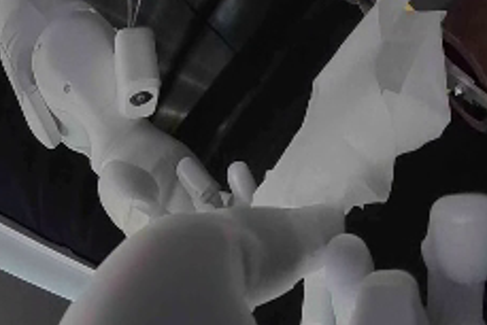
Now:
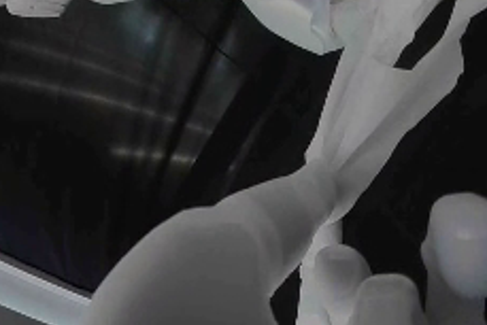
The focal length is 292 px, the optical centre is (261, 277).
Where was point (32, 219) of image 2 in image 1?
[6, 171]
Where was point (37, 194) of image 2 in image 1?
[12, 147]
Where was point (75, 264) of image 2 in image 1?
[47, 217]
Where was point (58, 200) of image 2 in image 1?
[32, 155]
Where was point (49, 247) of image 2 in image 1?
[22, 199]
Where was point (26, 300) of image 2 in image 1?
out of view
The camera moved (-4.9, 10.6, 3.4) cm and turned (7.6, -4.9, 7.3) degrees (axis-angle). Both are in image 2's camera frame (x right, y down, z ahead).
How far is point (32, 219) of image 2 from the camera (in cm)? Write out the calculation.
In image 1: (6, 171)
Lens distortion: too large to triangulate
Depth ≈ 105.2 cm
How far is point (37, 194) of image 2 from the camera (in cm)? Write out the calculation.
In image 1: (12, 147)
Lens distortion: too large to triangulate
Depth ≈ 100.9 cm
